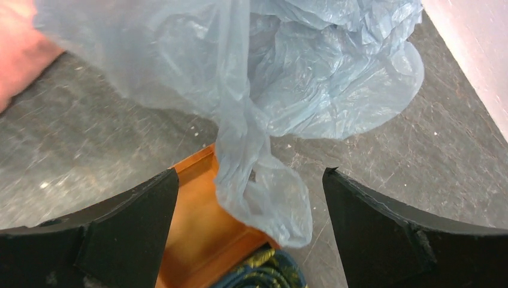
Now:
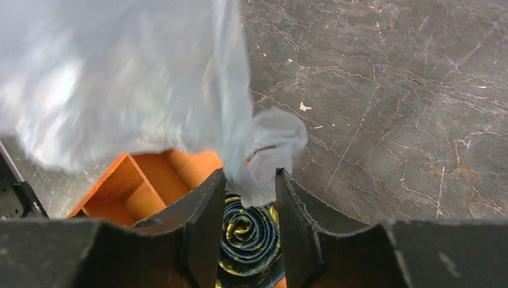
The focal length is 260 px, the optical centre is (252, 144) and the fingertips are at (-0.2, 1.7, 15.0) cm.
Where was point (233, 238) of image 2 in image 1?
out of view
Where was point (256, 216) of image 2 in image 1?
[265, 285]
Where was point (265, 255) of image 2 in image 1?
out of view
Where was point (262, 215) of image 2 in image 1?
[273, 283]
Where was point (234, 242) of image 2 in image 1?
out of view
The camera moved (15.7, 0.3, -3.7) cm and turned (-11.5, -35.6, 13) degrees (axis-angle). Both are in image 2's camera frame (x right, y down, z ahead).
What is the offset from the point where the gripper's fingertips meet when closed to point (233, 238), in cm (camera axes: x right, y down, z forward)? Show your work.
In image 1: out of view, so can't triangulate
Depth ≈ 21.5 cm
Right of the camera = (x - centre x) · depth / focal length = (233 - 252) · 21.5 / 260 = -1.6 cm
Down from the camera = (y - centre y) · depth / focal length = (238 - 144) · 21.5 / 260 = 7.8 cm
Offset = (right, down, depth) - fingertips = (-1.6, 7.8, 21.5) - (-0.2, 1.7, 15.0) = (-1.4, 6.1, 6.5) cm
Between the fingers? no
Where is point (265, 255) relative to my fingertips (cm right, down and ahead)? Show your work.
In image 1: out of view, so can't triangulate
Depth ≈ 20.3 cm
Right of the camera = (x - centre x) · depth / focal length = (265 - 252) · 20.3 / 260 = 1.0 cm
Down from the camera = (y - centre y) · depth / focal length = (255 - 144) · 20.3 / 260 = 8.7 cm
Offset = (right, down, depth) - fingertips = (1.0, 8.7, 20.3) - (-0.2, 1.7, 15.0) = (1.2, 7.0, 5.3) cm
Between the fingers? no
